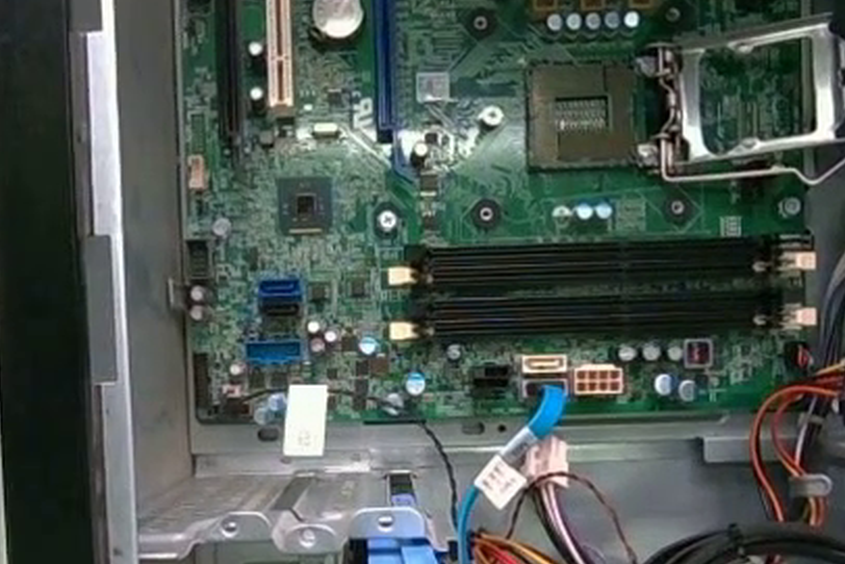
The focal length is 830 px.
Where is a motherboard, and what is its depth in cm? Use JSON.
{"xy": [317, 198], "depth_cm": 32.9}
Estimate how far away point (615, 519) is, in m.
0.338
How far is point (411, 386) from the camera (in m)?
0.325
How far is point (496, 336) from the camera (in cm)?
32.6
